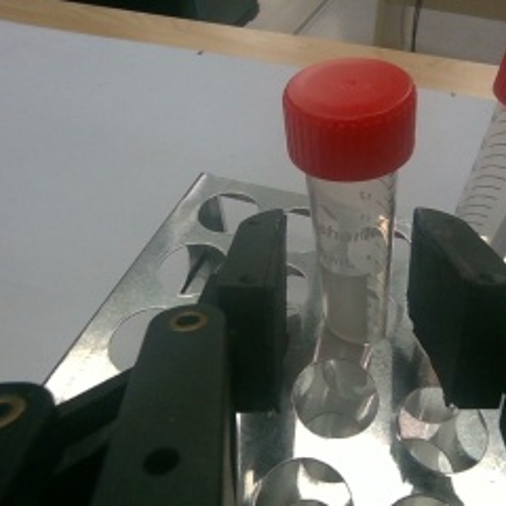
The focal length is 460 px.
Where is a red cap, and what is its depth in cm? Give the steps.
Location: (348, 100)
Opposite edges: (285, 120), (414, 120)
Size in the image = 414 - 285 = 129 px
Physical size ≈ 2.0 cm
Depth = focal length * physical size / size in the image = 460 * 2.0 / 129 = 7.1 cm
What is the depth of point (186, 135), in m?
0.29
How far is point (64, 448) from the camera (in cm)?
6.2
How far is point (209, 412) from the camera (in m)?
0.06
